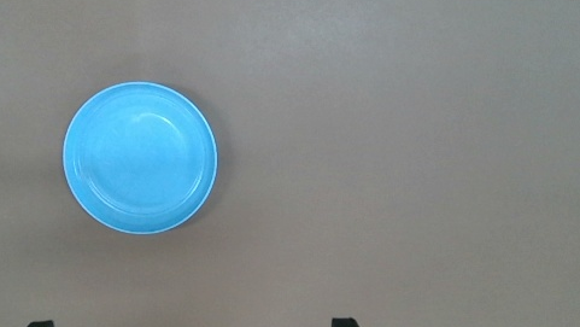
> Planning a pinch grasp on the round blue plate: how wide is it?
0.199 metres
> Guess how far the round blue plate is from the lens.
0.620 metres
